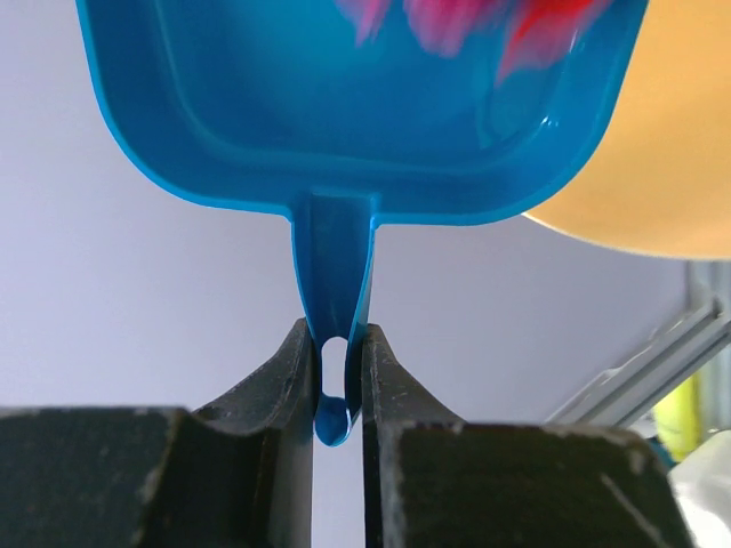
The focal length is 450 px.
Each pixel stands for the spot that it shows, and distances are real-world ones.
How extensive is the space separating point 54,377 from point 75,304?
0.053 metres

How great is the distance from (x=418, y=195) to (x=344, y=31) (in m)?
0.046

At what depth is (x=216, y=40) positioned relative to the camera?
0.116 meters

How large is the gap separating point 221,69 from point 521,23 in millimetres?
77

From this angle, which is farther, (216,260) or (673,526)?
(216,260)

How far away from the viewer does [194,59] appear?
118 millimetres

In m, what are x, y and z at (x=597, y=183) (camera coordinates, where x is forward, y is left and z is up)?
(0.151, -0.080, 0.032)

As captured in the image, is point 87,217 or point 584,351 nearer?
point 87,217

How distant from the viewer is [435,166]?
0.122 metres

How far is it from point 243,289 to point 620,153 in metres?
0.240

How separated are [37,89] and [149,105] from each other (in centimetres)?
19.9

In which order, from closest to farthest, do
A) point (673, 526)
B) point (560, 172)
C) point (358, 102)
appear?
1. point (673, 526)
2. point (560, 172)
3. point (358, 102)

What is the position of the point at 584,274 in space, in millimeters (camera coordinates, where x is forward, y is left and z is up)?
(368, -182, 2)

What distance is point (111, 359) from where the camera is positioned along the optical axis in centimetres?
30.0

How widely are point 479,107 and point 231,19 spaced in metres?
0.068

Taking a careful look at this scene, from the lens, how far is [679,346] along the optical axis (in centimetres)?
38.4

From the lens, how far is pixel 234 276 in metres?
0.308

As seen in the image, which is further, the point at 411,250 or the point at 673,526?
the point at 411,250

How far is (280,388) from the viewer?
0.088m

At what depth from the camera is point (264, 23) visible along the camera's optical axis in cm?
11.3

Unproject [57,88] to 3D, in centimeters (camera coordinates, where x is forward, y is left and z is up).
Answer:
(25.3, 17.5, 10.8)

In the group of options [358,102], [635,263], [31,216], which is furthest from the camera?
[635,263]

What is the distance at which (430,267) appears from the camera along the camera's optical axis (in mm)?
326
